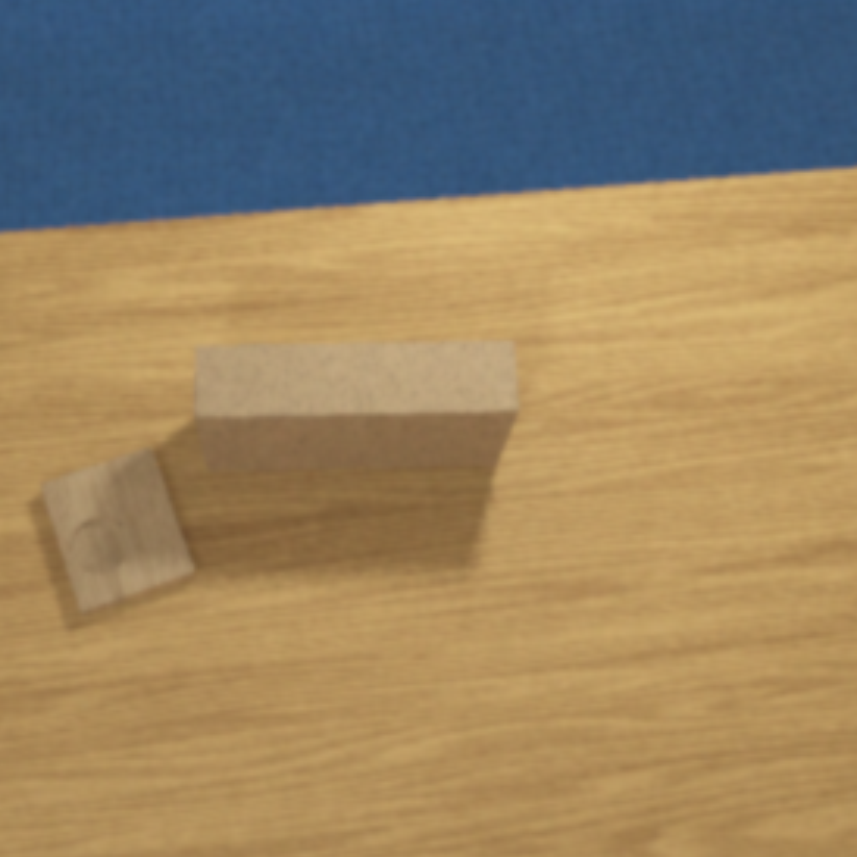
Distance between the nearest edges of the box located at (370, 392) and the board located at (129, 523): 3.3 cm
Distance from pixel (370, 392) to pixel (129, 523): 21.9 cm
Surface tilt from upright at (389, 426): 1 deg
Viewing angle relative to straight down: 18 deg
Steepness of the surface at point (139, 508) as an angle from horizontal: 1 deg
